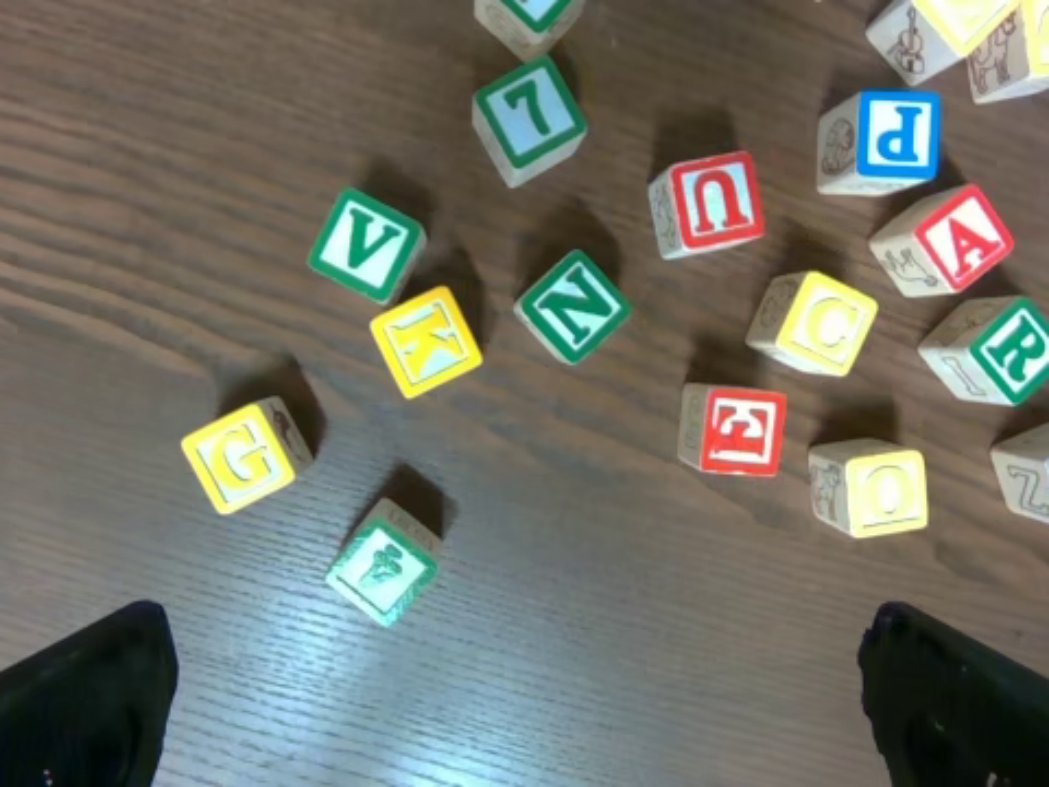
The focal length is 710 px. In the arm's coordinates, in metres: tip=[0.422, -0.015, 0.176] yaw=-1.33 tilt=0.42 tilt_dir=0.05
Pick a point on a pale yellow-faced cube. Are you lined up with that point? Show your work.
Pale yellow-faced cube: at (864, 471)
Going straight down, the gripper lands at: (468, 457)
Error right in the image ≈ 0.143 m
Error up in the image ≈ 0.000 m
Image right, in the arm's axes = (cos(yaw), sin(yaw)) = (cos(-1.33), sin(-1.33)) = (0.238, -0.971)
Image up, in the arm's axes = (-sin(yaw), cos(yaw)) = (0.971, 0.238)
Move = error right × image right + error up × image up = 0.143 × (0.238, -0.971) + 0.000 × (0.971, 0.238) = (0.034, -0.139) m
Goal = tip + move = (0.422, -0.015) + (0.034, -0.139) = (0.456, -0.154) m
Distance to move = √(0.034² + (-0.139)²) = 0.143 m
Lined up (within 0.02 m)? 0.143 ≥ 0.02, so no
